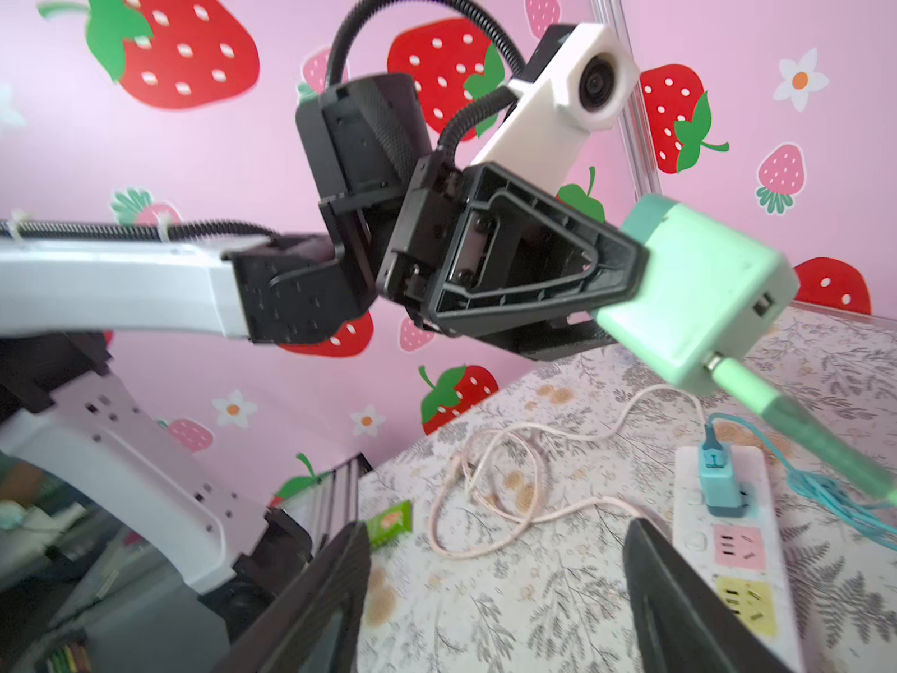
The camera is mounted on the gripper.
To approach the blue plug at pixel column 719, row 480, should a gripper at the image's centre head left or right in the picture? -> right
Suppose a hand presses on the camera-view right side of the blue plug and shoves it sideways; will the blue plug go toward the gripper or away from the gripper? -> toward the gripper
